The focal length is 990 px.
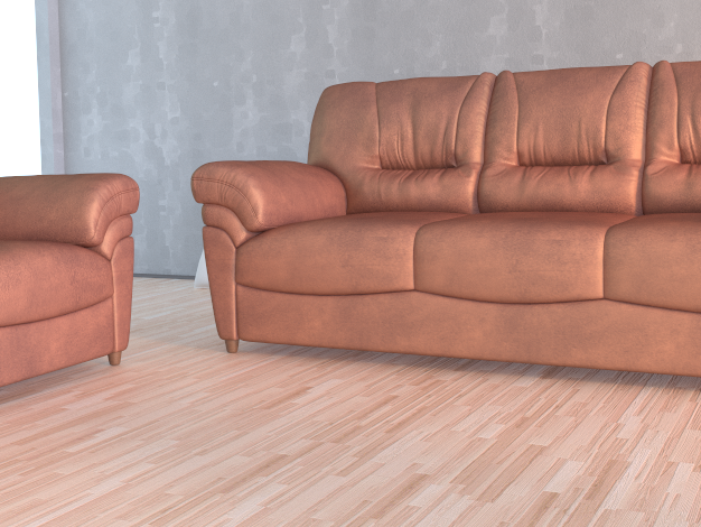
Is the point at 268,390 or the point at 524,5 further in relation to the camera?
the point at 524,5

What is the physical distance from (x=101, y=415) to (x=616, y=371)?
4.97 ft

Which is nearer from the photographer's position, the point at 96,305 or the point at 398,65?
the point at 96,305

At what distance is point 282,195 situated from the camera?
3386 mm

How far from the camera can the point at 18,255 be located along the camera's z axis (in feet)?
9.04

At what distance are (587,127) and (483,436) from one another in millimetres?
1493

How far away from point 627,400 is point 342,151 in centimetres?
161

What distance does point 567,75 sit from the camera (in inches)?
141

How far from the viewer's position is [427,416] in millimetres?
2548

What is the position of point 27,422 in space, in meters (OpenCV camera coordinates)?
(-0.83, 0.41, 2.52)

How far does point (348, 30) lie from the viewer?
16.2ft

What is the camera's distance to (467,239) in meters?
2.96

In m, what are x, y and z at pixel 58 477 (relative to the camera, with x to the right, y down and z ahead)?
(-0.62, 0.45, 2.09)

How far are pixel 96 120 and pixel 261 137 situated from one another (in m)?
1.11

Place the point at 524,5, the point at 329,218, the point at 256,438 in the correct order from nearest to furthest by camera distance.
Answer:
the point at 256,438
the point at 329,218
the point at 524,5

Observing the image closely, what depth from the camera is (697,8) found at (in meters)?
4.26

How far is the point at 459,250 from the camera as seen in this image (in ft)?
9.71

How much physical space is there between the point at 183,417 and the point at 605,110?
184 centimetres

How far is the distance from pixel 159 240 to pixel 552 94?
2733 millimetres

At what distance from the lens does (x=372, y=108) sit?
12.6 ft

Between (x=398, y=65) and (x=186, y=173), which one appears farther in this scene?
(x=186, y=173)

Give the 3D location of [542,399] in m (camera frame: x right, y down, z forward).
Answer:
(0.51, 0.36, 2.71)

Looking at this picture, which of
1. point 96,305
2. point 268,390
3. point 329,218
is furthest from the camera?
point 329,218
